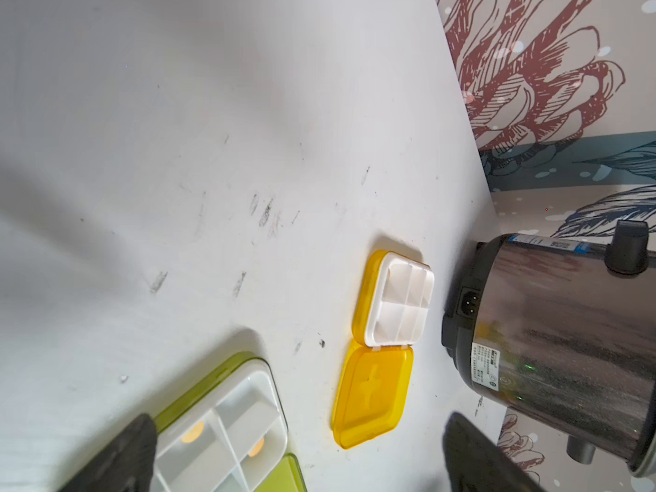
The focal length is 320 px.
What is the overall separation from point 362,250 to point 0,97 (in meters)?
0.20

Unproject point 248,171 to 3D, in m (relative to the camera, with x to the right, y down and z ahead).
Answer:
(-0.039, -0.033, 0.150)

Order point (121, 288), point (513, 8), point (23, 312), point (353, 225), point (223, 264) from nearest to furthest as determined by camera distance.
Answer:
point (23, 312) → point (121, 288) → point (223, 264) → point (353, 225) → point (513, 8)

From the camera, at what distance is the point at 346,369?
0.24 metres

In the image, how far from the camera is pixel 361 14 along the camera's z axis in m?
0.20

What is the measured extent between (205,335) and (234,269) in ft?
0.10

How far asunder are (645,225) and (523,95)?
0.16 m

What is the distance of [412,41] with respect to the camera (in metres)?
0.24

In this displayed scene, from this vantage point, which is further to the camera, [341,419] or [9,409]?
[341,419]

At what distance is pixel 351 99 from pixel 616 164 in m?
0.36

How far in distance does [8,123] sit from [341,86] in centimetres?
15.6

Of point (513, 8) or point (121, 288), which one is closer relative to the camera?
point (121, 288)

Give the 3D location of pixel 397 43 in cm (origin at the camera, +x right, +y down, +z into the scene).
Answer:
(4.7, -13.3, 22.8)

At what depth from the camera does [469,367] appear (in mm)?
356

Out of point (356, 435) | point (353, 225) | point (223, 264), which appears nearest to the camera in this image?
point (223, 264)

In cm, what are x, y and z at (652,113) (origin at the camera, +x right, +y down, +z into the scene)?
(29.7, -11.5, 32.5)

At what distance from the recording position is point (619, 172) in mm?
394

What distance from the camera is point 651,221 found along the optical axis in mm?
443

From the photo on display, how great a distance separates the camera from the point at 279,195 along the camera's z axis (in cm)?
16.6

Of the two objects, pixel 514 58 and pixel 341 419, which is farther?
pixel 514 58

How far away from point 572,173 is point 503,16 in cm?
22.0

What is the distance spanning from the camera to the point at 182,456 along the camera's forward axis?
14.1cm

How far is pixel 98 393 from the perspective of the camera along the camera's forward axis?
4.42 inches
